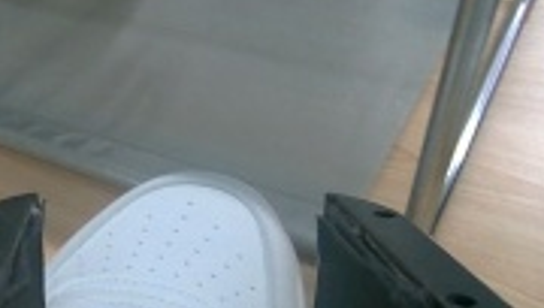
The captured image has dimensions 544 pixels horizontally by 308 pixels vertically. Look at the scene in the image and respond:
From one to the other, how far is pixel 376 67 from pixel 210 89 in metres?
0.092

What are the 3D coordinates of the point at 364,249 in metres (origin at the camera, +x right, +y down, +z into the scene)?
(0.012, 0.013, 0.094)

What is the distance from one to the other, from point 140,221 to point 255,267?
0.140ft

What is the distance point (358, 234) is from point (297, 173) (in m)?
0.224

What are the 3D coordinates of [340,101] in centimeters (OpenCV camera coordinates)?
(3.3, -2.7, 36.6)

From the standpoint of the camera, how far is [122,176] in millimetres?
314

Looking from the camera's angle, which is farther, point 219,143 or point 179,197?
point 219,143

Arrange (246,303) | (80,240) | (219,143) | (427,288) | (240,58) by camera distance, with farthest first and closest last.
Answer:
(240,58) > (219,143) > (80,240) > (246,303) > (427,288)

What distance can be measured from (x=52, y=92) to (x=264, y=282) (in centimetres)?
21.9

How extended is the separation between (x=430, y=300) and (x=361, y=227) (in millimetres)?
22

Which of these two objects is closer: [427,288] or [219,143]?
[427,288]

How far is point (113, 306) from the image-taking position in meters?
0.177

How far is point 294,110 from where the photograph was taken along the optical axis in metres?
0.359

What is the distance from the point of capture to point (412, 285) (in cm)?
8.2

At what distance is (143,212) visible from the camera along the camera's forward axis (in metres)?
0.226

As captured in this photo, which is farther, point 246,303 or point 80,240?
point 80,240

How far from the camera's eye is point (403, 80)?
0.381 metres

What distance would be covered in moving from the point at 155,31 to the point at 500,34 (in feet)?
0.654

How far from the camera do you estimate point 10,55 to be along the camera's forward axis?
1.314ft

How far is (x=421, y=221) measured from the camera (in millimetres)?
250

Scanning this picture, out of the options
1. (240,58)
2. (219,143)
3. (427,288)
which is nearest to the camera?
(427,288)

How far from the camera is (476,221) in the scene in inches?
12.07

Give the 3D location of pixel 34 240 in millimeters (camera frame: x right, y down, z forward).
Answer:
(-34, 12, 90)
